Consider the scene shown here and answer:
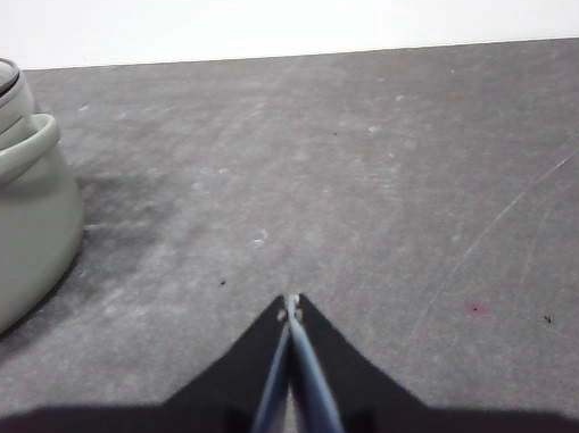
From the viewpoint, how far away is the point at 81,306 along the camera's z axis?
1.132 feet

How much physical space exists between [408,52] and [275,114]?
247 millimetres

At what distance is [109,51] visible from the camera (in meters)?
0.879

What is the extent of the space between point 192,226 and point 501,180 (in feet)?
0.805

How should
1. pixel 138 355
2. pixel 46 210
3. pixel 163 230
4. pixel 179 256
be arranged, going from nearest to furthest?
pixel 138 355, pixel 46 210, pixel 179 256, pixel 163 230

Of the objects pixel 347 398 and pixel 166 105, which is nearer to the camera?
pixel 347 398

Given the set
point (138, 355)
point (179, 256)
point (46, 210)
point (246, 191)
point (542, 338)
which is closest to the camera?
point (542, 338)

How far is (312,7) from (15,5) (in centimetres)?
52.0

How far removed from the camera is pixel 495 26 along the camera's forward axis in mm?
695

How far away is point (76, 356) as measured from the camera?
0.307 meters

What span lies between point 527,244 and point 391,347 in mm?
123

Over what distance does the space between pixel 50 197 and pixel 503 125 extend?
0.391 meters

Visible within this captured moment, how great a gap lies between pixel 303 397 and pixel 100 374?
221 millimetres

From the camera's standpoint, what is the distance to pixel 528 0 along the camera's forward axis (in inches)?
26.28

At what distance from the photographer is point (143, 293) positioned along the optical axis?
34.7cm

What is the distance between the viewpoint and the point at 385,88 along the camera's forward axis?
611mm

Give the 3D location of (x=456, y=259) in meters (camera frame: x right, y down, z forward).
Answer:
(0.107, 0.028, 0.330)

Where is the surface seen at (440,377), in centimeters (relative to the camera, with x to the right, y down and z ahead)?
(7.6, 8.1, 25.8)

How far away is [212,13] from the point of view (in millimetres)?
793

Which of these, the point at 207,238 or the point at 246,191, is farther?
the point at 246,191

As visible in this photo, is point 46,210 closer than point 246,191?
Yes

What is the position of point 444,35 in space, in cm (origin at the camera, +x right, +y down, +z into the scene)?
(21.7, -25.5, 71.9)

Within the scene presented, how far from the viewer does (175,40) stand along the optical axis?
2.740ft
